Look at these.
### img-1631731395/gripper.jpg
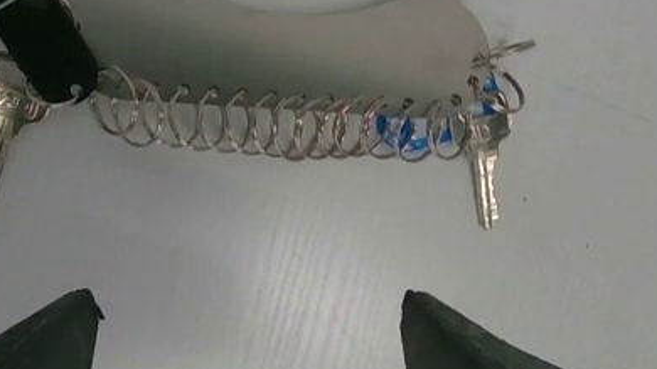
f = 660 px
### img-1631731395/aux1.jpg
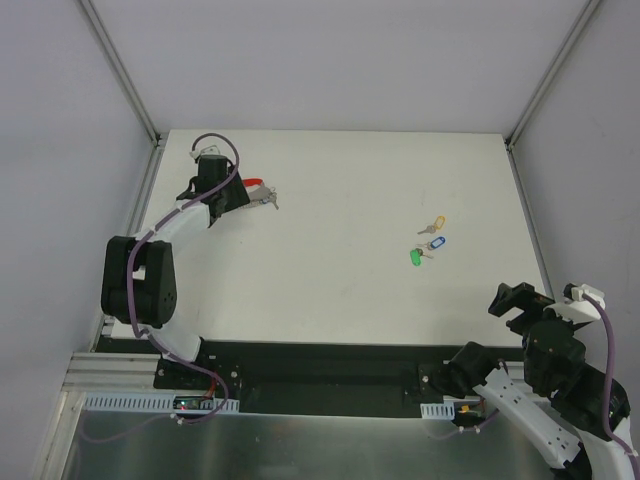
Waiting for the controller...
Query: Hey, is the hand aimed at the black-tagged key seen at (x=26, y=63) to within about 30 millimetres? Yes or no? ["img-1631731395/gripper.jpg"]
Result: no
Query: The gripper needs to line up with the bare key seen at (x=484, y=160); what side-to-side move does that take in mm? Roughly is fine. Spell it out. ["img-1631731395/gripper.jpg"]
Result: right ninety millimetres
